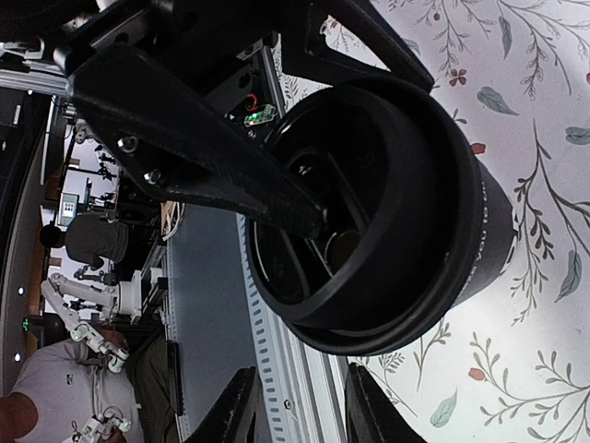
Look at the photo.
The 3D distance between the point at (329, 362) and the point at (306, 143) comes to 20.6 cm.
The estimated depth of the point at (306, 143) from the camera is 9.8 cm.
The depth at the point at (288, 252) is 9.5 cm.
As for the point at (27, 160) and the point at (461, 219), the farther away is the point at (27, 160).
The point at (445, 234) is at a depth of 6.7 cm.
